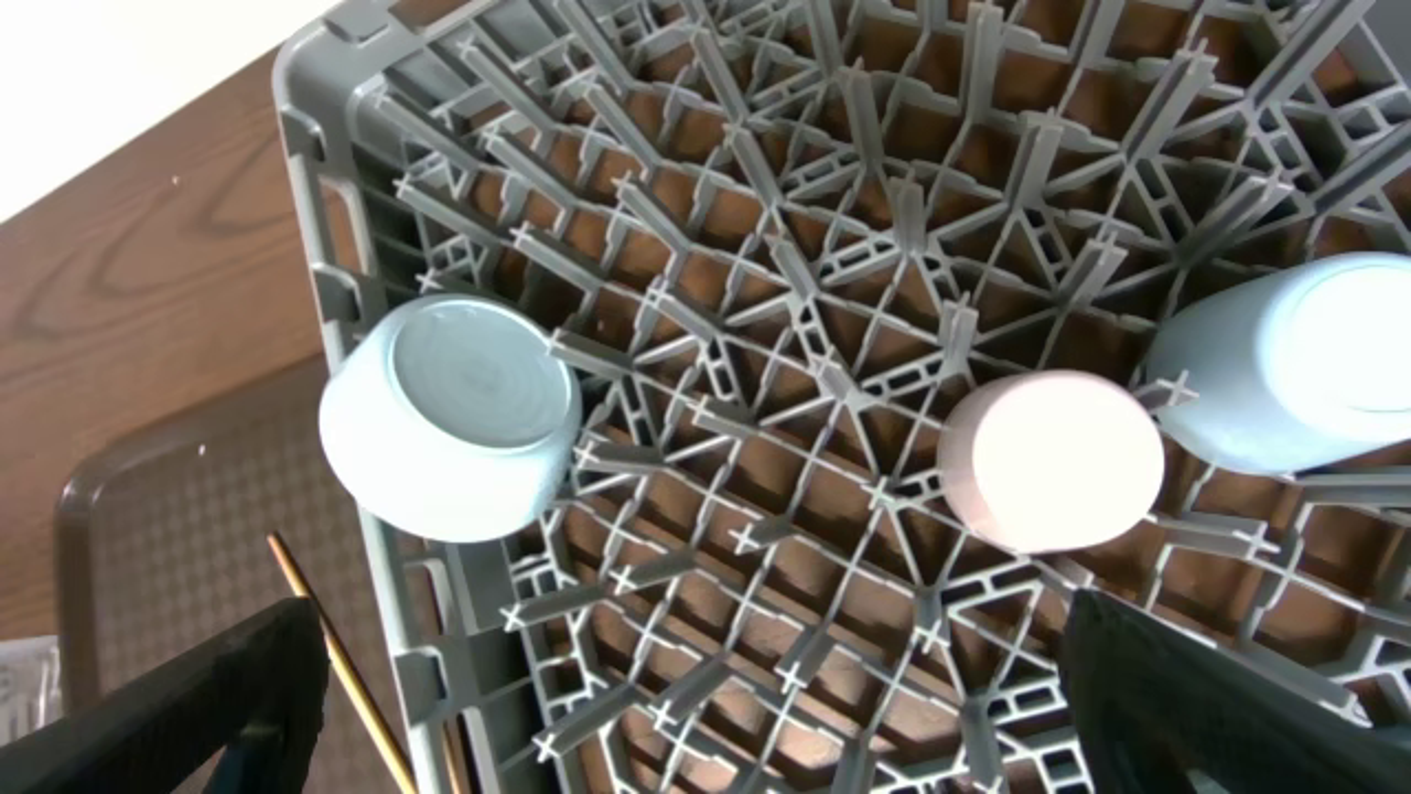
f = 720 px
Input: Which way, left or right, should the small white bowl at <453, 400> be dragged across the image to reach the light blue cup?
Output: Right
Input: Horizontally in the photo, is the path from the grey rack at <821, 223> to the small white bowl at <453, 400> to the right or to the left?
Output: Left
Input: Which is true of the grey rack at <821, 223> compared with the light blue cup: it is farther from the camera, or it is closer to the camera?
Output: Farther
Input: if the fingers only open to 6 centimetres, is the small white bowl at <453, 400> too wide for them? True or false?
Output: True
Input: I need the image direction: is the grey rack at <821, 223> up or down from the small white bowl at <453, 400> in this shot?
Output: Up
